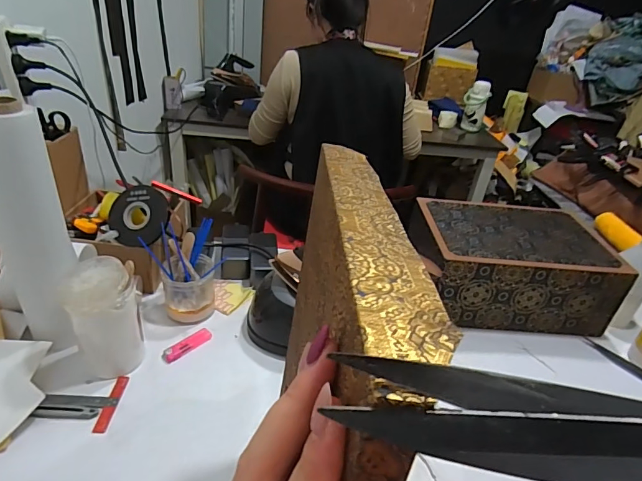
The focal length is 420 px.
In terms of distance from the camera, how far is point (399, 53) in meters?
1.888

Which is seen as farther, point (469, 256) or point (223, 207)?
point (223, 207)

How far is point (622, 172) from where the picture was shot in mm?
1099

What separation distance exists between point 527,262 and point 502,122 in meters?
1.709

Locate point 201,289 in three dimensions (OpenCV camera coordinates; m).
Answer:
(-0.201, 0.082, 0.707)

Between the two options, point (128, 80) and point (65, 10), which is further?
point (128, 80)

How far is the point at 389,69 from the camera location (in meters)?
1.249

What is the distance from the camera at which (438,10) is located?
76.91 inches

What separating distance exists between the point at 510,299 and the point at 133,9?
1.330 m

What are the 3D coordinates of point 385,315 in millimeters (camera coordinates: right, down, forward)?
(22, 25, 141)

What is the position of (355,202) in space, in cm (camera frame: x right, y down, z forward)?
(2.0, -2.2, 24.0)

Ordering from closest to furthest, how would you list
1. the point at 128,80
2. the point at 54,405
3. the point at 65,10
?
the point at 54,405, the point at 65,10, the point at 128,80

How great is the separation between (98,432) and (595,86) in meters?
2.307

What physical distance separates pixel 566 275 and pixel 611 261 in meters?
0.089

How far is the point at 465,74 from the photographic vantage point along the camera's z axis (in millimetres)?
2016

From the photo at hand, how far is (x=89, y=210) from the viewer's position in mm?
802

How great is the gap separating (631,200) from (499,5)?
128.4 cm

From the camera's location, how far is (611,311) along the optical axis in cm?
74.5

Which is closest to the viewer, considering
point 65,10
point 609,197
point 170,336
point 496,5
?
point 170,336

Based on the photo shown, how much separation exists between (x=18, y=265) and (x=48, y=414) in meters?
0.193

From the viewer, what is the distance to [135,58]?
1.339 m

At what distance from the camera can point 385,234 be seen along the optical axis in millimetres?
206

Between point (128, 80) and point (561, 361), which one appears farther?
point (128, 80)
